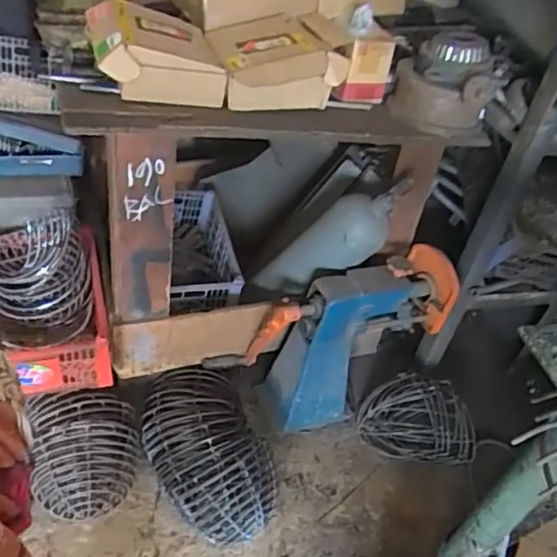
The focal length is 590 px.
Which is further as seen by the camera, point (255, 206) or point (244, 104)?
point (255, 206)

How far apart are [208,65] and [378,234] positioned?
533 millimetres

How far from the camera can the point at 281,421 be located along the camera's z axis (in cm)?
149.3

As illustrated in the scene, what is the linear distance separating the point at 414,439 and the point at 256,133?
0.871 metres

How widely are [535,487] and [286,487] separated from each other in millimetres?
821

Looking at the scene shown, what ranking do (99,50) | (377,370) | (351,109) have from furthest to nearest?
1. (377,370)
2. (351,109)
3. (99,50)

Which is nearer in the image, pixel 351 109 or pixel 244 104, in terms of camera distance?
pixel 244 104

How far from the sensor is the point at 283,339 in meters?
1.410

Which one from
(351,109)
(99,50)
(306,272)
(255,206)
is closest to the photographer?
(99,50)

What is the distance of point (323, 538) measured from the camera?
4.399ft

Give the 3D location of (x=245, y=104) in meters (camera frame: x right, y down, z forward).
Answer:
(-0.066, -0.350, 1.188)

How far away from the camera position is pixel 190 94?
46.48 inches

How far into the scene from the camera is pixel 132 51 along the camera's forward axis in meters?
1.070

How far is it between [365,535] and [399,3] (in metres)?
1.574

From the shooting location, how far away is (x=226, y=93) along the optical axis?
1.177 meters

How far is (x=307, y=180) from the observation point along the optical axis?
1921 millimetres

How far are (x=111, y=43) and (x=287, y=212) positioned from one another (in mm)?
1038

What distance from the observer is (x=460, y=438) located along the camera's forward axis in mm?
1524

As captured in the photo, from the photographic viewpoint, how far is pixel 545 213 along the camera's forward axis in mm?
1516

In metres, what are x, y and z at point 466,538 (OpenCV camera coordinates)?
(0.248, 0.343, 0.783)

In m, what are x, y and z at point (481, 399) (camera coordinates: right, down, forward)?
(0.633, 0.378, 1.844)

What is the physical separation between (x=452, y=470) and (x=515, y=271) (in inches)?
20.82

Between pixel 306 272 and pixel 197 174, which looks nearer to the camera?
pixel 306 272
